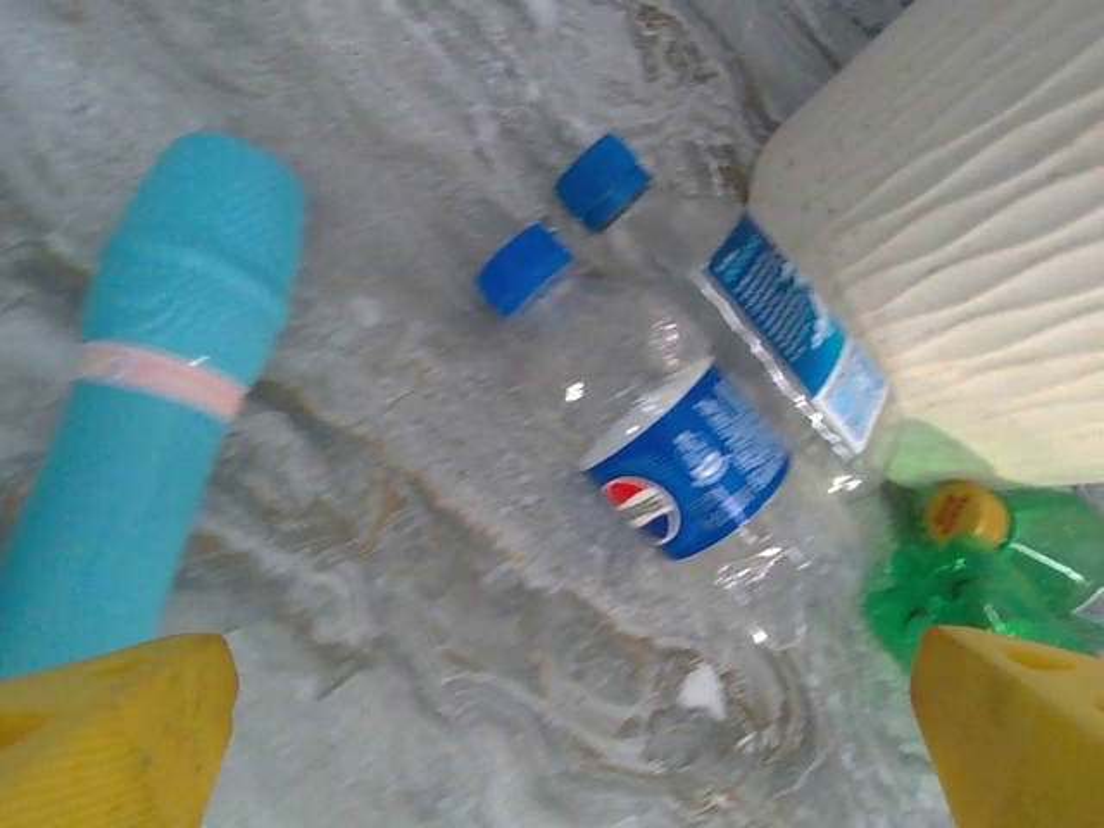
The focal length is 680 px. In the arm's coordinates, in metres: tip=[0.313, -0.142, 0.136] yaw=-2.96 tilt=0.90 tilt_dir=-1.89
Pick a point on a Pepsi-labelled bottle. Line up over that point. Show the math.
Pepsi-labelled bottle: pixel (690, 466)
Spot straight below the gripper: (352, 653)
Gap right in the picture ≈ 0.082 m
Gap up in the picture ≈ 0.053 m
Picture right, in the arm's axes = (cos(yaw), sin(yaw)) = (cos(-2.96), sin(-2.96)) = (-0.984, -0.181)
Picture up, in the arm's axes = (-sin(yaw), cos(yaw)) = (0.181, -0.984)
Move = gap right × picture right + gap up × picture up = 0.082 × (-0.984, -0.181) + 0.053 × (0.181, -0.984) = (-0.071, -0.067) m
New position = tip + move = (0.313, -0.142) + (-0.071, -0.067) = (0.242, -0.209) m
Distance to move = √((-0.071)² + (-0.067)²) = 0.098 m
Lined up to begin with (within 0.02 m)? 0.098 ≥ 0.02, so no
